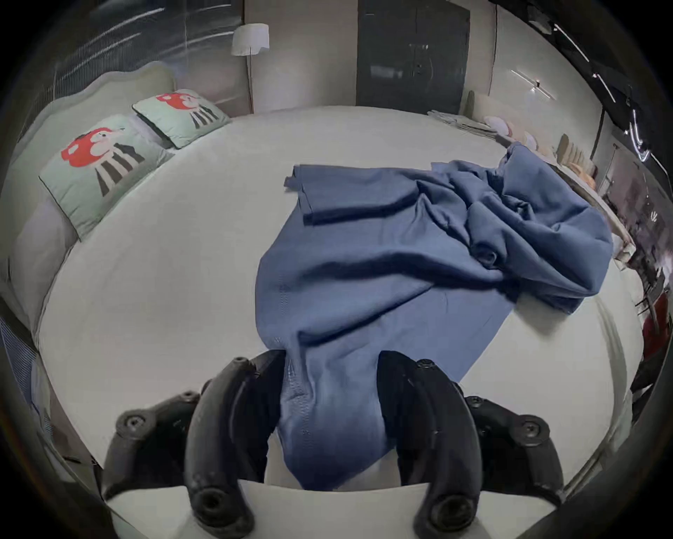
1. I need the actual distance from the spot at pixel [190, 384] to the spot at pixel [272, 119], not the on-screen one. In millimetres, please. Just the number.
889
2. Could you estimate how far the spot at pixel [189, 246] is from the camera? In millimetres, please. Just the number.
168
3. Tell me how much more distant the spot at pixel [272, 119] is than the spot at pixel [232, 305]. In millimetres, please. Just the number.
508
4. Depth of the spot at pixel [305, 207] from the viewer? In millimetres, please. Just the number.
183
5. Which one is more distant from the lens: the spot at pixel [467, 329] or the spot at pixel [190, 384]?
spot at pixel [467, 329]
